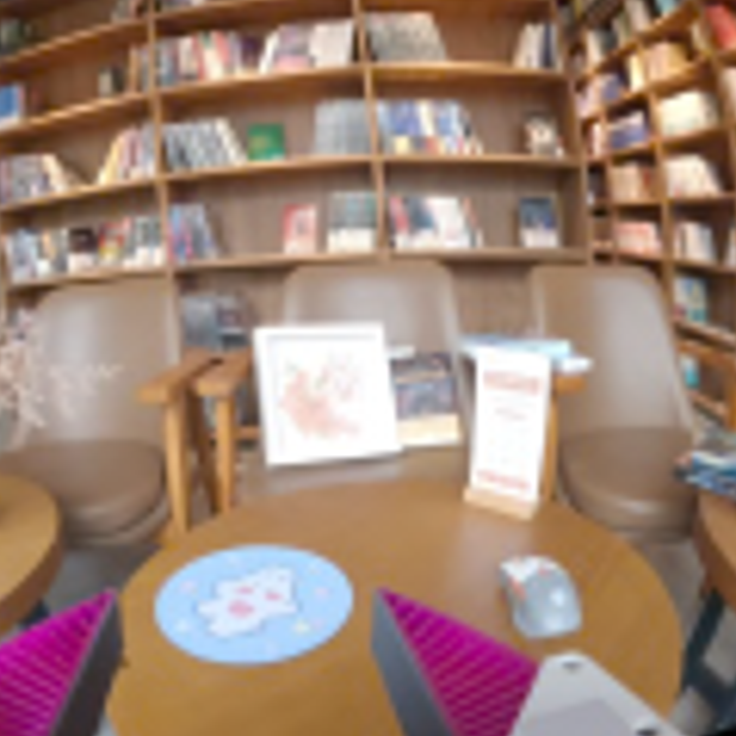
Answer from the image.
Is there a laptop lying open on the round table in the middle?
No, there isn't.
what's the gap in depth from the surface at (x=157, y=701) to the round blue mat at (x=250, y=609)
roughly 13.9 cm
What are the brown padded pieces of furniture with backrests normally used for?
Sitting on
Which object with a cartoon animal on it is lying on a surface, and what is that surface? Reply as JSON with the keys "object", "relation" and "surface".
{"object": "round blue mat", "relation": "on", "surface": "wooden table"}
